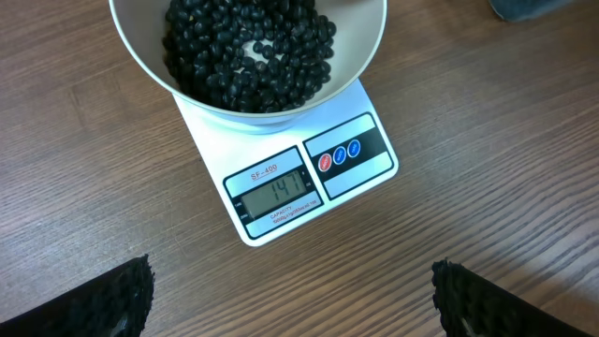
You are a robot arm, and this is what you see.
* **distance from camera to the point at (113, 180) (inches):** 10.0
* **lens-to-point at (306, 267) distance (inches):** 10.5
* **proximity winner the point at (567, 123) vs the point at (96, 323):** point at (96, 323)
* **the point at (512, 244) depth value (inches):** 11.6
* **depth of the point at (319, 252) (inches):** 10.6
* **camera-to-point at (398, 95) distance (inches):** 11.9
* **Euclidean distance the point at (319, 252) to the point at (113, 180) (inches):** 7.4
